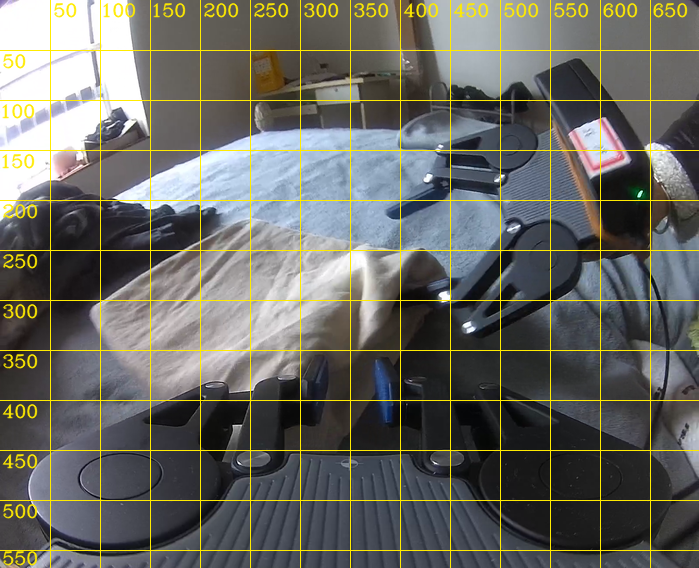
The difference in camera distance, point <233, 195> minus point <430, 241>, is 0.21 meters.
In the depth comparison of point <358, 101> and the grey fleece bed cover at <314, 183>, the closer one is the grey fleece bed cover at <314, 183>.
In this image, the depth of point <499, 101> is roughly 1.30 meters.
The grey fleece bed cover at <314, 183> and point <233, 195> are 0.16 meters apart.
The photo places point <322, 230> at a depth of 0.41 meters.
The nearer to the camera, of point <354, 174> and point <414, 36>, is point <354, 174>.
